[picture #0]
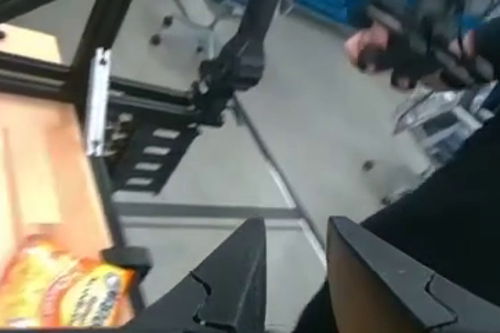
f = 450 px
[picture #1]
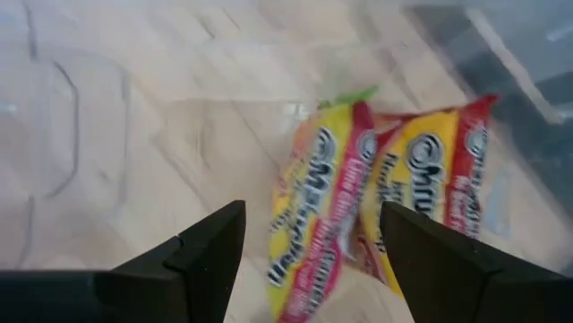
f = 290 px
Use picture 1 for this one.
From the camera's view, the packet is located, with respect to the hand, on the right.
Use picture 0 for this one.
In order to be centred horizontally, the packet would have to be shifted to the right.
